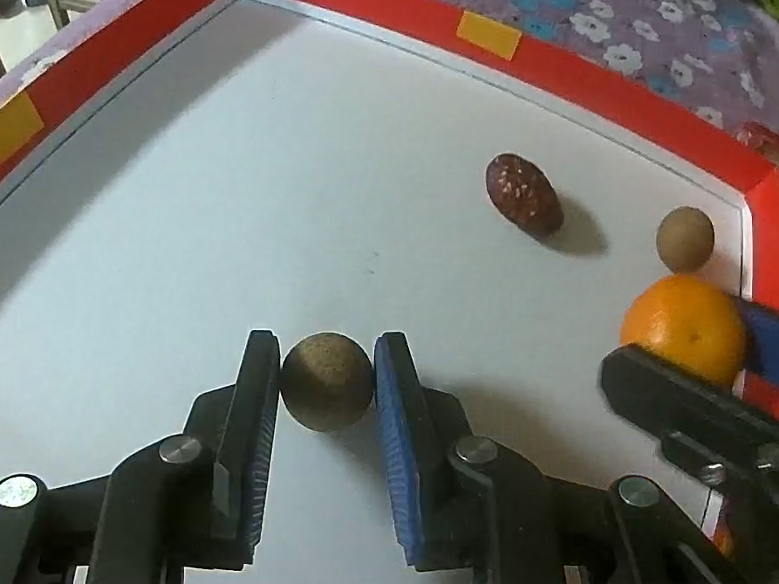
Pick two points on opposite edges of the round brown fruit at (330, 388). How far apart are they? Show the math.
True size ≈ 2.3 cm
Edge pixels: (305, 338), (348, 425)
Apparent size = √((348 − 305)² + (425 − 338)²) = 97 px
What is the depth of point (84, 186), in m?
0.173
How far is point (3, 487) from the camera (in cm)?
6.3
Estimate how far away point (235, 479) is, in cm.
7.3
